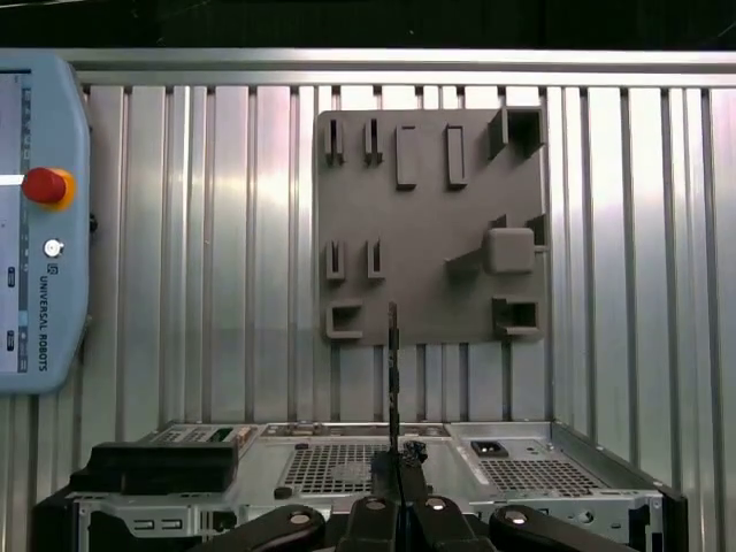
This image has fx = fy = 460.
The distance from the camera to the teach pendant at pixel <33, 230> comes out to 382 mm.
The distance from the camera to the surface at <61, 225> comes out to 381 mm.
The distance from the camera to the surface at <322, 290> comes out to 418 mm.
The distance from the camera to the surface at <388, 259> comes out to 419 mm.
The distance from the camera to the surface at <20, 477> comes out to 410 mm.
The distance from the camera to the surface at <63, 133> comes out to 383 mm.
